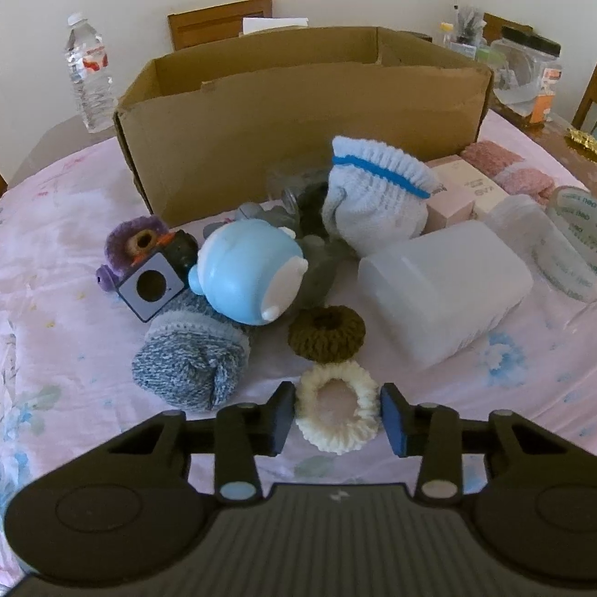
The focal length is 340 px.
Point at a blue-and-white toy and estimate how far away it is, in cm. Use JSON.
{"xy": [249, 270], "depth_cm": 12.9}
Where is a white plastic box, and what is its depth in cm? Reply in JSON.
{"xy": [446, 287], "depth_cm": 16.4}
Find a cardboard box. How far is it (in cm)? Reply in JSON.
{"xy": [208, 117], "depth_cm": 18.3}
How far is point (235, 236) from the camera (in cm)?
13.2
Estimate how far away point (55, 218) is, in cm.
25.4
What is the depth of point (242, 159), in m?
0.22
